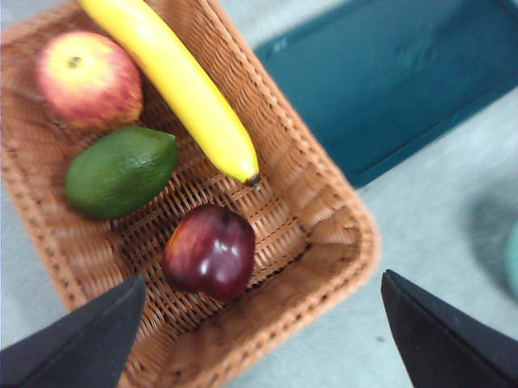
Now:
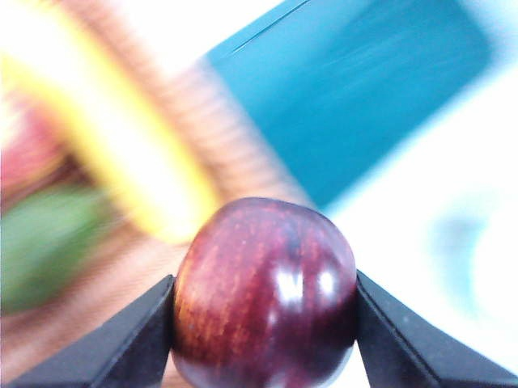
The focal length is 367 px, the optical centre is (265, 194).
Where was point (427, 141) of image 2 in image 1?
[459, 133]
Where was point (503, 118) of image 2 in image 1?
out of view
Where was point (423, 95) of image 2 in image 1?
[458, 92]
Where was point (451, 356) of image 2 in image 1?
on the gripper
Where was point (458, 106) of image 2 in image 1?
[491, 105]
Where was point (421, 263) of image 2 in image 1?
[444, 241]
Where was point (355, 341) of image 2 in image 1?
on the gripper
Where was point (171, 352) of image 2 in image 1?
on the gripper
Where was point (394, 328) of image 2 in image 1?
on the gripper
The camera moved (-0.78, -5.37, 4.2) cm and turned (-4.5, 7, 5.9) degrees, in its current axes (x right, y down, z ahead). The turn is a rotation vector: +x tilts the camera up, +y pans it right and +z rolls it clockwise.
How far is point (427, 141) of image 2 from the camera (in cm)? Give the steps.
Match in image 1: (459, 133)
Lens distortion: small
With the camera's turn undone = (459, 133) rotated by (4.5, -7, -5.9) degrees = (399, 90)
Disparity in y = 90 - 141 = -51 px
Pixels from centre = 90 - 194 = -104 px
Depth = (focal length * move down - pixels from centre * move ahead) / disparity = (367 * (-5.37) - (-104) * 4.2) / (-51) = (-1970.79 - (-436.8)) / (-51) = -1533.99 / (-51) = 30.1 cm
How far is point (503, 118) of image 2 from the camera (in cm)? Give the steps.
Match in image 1: out of view, so can't triangulate
Depth by eye ≈ 31.6 cm
